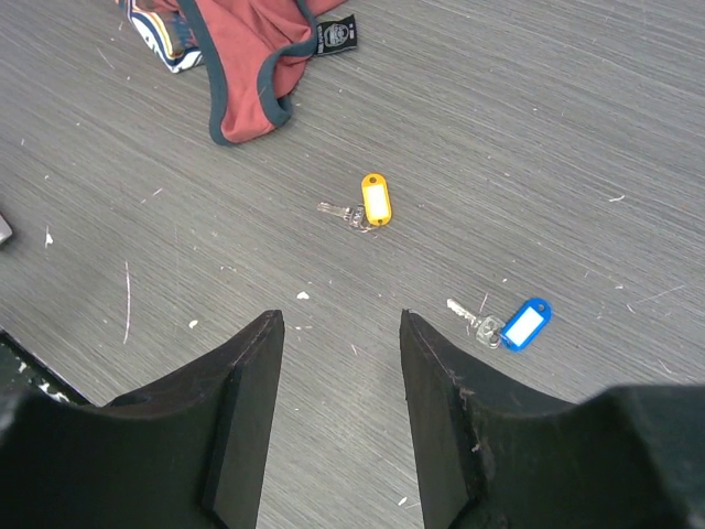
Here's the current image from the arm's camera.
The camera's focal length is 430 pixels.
In a mirror-image copy of the picture, is the blue-tagged key @ (522, 325) farther right than the yellow-tagged key @ (375, 202)?
[a] yes
[b] no
b

After a 180-degree roll of the camera about its lens axis, is the blue-tagged key @ (522, 325) pictured to the right or left of the yellow-tagged key @ (375, 202)?
[a] right
[b] left
b

